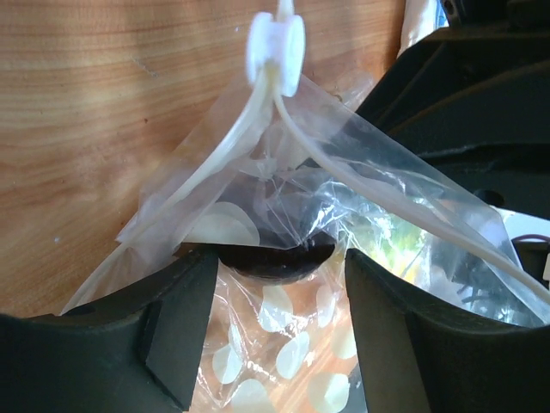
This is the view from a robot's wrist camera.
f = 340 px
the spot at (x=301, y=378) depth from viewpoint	24 cm
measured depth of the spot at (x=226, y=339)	17 cm
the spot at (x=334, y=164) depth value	10 cm
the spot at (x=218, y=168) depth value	12 cm
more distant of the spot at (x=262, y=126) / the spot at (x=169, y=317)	the spot at (x=262, y=126)
